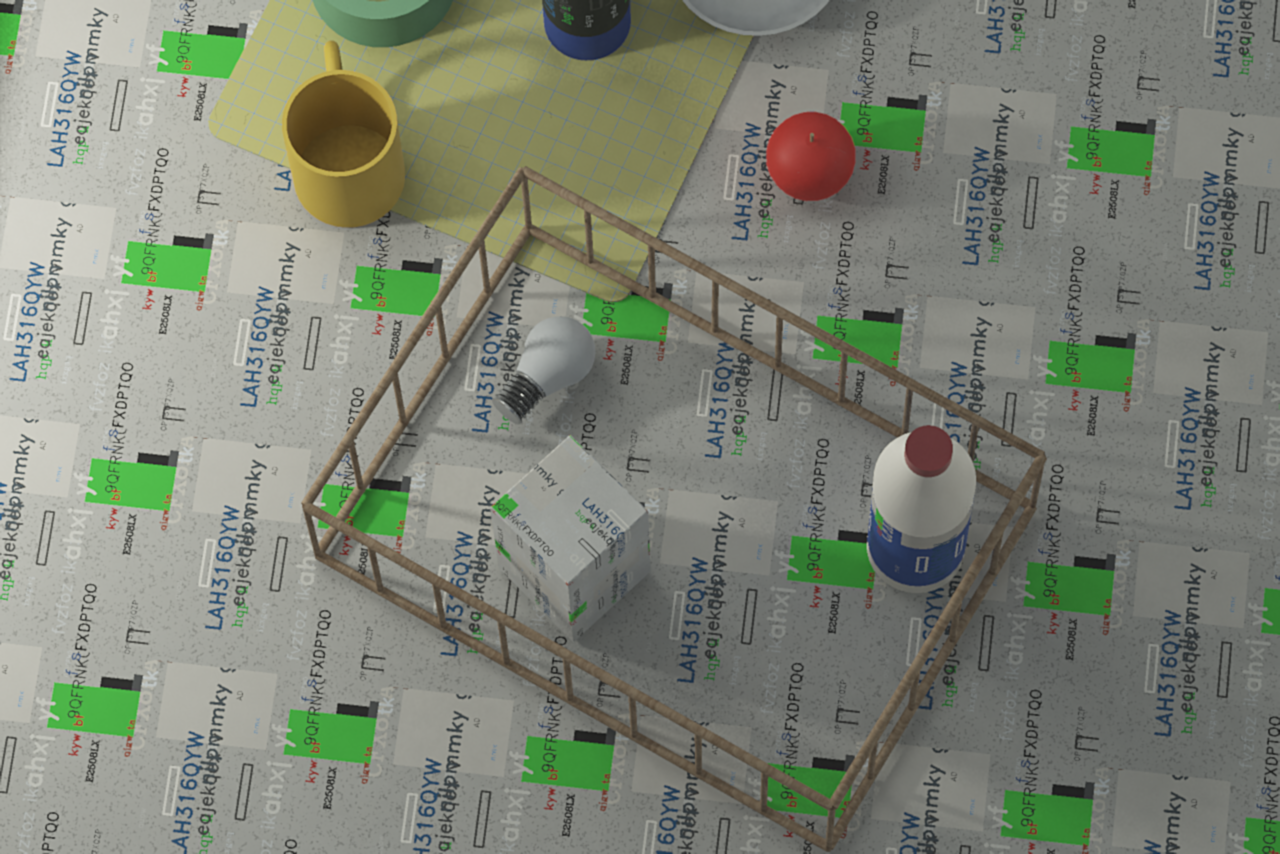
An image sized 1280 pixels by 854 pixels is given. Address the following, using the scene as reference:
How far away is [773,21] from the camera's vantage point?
328.3 centimetres

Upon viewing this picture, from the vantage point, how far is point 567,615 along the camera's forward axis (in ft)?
10.18

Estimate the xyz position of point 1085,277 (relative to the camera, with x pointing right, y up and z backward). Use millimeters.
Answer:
(300, 101, -3233)

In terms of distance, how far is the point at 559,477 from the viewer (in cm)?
305.3

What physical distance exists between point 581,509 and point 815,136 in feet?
1.09

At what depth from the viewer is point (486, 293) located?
126.92 inches

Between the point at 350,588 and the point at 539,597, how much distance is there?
0.428 feet

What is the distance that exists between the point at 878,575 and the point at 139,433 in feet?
1.65

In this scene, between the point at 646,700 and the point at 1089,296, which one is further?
the point at 1089,296

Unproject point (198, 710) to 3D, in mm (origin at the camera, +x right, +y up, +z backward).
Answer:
(-289, -185, -3142)

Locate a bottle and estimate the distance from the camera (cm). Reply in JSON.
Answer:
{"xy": [920, 510], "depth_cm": 301.7}

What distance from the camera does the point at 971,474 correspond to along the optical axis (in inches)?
119.36

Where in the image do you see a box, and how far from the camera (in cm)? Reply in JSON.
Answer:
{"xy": [571, 538], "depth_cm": 304.0}

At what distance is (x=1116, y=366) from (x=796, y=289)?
8.68 inches

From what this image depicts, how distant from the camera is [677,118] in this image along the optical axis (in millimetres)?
3272

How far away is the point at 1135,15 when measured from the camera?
329.5cm

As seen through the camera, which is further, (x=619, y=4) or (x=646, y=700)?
(x=619, y=4)

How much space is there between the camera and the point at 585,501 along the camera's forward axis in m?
3.05
